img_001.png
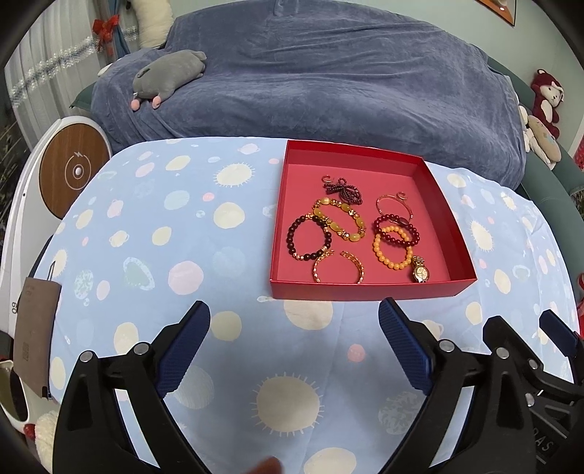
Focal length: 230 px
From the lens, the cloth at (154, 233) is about 286 millimetres away.
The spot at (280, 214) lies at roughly 270 millimetres from the camera.
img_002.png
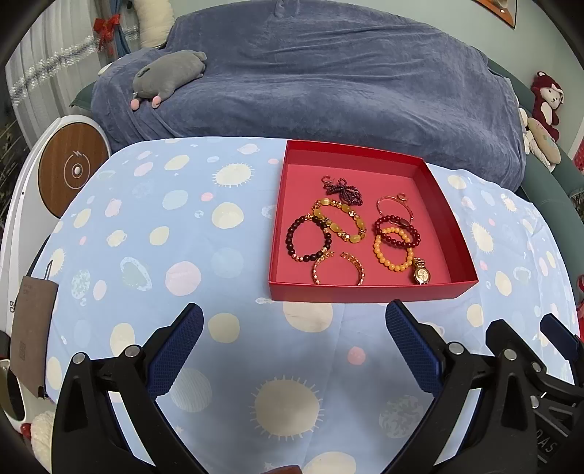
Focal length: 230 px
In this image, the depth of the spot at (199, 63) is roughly 844 millimetres.
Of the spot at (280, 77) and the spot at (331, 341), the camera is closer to the spot at (331, 341).
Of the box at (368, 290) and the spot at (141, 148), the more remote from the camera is the spot at (141, 148).
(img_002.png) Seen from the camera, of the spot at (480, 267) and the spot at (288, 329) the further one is the spot at (480, 267).
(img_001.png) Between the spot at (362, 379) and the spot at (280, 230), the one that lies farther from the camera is the spot at (280, 230).
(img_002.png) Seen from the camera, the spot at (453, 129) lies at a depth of 691 millimetres.
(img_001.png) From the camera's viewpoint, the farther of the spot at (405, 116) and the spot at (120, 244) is the spot at (405, 116).
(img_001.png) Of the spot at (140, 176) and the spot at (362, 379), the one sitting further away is the spot at (140, 176).
